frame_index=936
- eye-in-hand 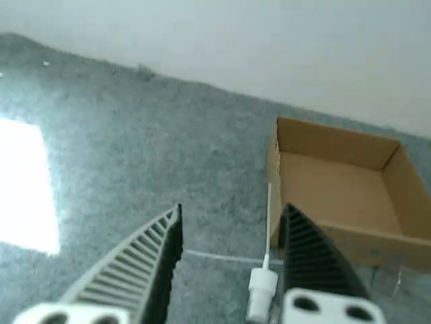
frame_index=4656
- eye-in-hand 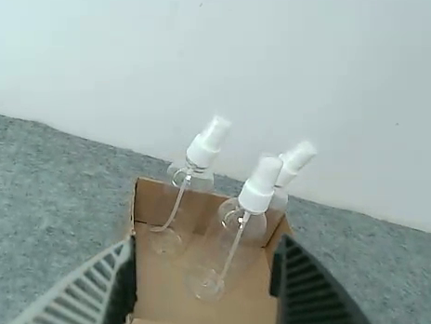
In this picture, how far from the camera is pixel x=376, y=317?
37.0 cm.
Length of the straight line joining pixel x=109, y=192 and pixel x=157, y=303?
11.5 cm.
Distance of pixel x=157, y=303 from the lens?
30.7 cm.
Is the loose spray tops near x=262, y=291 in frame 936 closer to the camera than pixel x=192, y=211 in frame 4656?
Yes.
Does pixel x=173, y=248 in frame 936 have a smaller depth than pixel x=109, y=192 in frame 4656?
Yes.
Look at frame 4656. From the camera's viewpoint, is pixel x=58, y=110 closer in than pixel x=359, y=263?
No.
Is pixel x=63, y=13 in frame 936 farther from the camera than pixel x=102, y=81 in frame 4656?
Yes.
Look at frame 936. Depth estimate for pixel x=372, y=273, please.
31.5 cm.
